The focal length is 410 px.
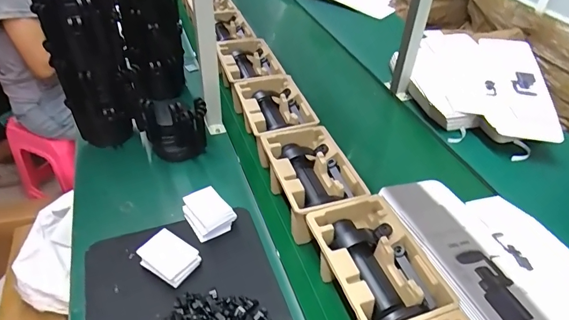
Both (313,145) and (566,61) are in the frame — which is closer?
(313,145)

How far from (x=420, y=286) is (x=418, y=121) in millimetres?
794

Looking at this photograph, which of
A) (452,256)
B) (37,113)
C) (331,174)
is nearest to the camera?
(452,256)

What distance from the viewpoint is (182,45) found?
3.768 feet

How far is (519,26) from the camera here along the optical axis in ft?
7.27

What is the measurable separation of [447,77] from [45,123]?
4.243 feet

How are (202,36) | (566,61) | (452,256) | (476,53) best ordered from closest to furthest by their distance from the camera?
(452,256), (202,36), (476,53), (566,61)

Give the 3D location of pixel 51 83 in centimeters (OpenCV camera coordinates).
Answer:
(-71.0, -23.3, 123.8)

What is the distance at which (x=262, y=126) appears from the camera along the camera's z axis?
89.9 cm

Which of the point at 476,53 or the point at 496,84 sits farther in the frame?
the point at 476,53

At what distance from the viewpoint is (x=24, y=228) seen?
1.23 metres

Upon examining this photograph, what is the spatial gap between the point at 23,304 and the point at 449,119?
44.96 inches

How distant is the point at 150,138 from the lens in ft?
3.11

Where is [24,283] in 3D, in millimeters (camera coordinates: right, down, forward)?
(-618, 295, 965)

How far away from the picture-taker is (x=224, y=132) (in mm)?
1028

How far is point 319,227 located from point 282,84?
1.507ft

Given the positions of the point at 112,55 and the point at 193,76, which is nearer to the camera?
the point at 112,55

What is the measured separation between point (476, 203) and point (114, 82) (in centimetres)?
81.0

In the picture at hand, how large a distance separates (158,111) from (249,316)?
481 millimetres

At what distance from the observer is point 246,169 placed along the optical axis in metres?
1.05

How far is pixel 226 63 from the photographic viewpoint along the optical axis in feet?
3.62

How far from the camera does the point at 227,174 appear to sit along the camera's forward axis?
0.98 meters

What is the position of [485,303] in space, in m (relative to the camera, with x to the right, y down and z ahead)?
(0.281, 0.201, 0.568)
